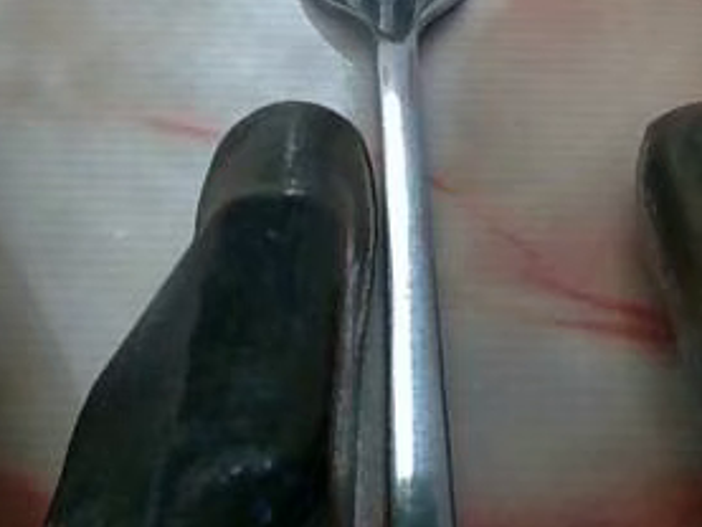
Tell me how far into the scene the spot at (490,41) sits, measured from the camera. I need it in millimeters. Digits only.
119
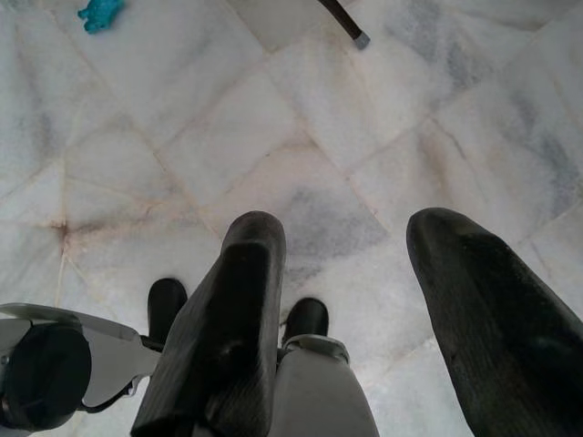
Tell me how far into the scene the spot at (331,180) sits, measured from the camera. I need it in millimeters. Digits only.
677
